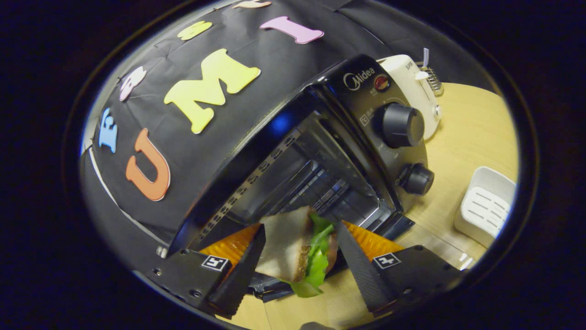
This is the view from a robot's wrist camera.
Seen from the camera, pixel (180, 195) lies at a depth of 19.8 in.
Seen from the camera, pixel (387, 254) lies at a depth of 2.6 in.
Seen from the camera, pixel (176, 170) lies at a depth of 18.6 in.
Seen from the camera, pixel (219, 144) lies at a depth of 19.0 in.
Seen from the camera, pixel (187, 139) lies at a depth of 17.7 in.
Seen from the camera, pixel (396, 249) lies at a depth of 2.9 in.
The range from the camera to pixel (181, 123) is 16.6 in.
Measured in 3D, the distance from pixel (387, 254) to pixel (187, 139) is 25.5 in.
